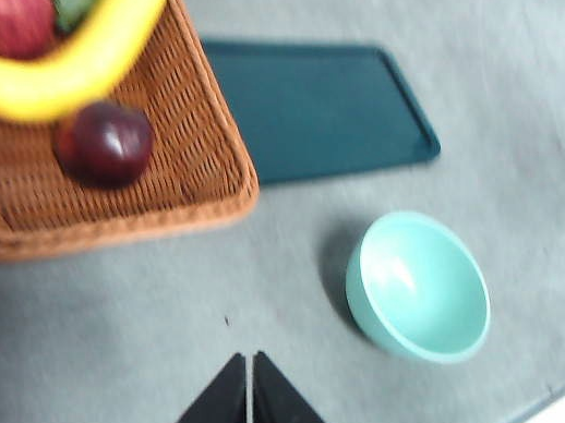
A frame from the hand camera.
**Question:** How wide is the bowl, for grasping purposes?
**Answer:** 4.6 inches

**Question:** From the camera's point of view, is the bowl or the wicker basket farther away?
**Answer:** the bowl

**Question:** Before I do anything, I need to know how wide the dark maroon plum is.
**Answer:** 2.5 inches

**Question:** I'm wondering how far the wicker basket at x=208, y=127 is from the bowl at x=420, y=285.
**Answer:** 9.4 inches

**Question:** The yellow banana is how far from the camera?
**Answer:** 13.2 inches

